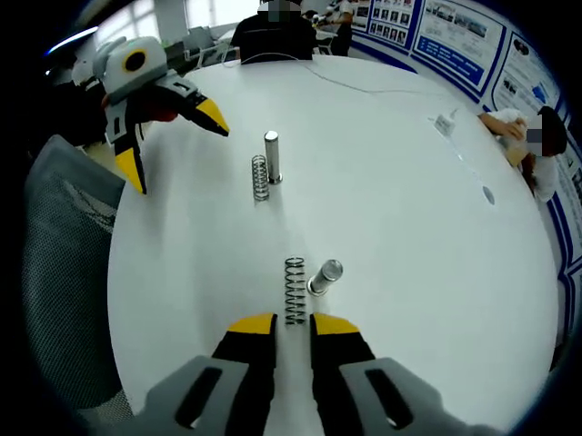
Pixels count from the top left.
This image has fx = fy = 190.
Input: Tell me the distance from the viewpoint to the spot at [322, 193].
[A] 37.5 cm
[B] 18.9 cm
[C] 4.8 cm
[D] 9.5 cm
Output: [B]
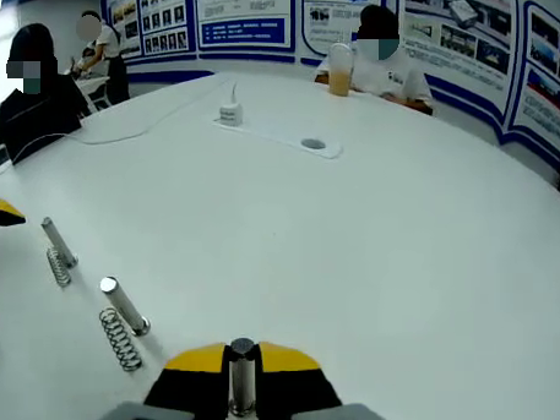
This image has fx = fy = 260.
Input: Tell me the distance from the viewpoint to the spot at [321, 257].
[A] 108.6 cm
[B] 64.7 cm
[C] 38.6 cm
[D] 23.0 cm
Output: [D]
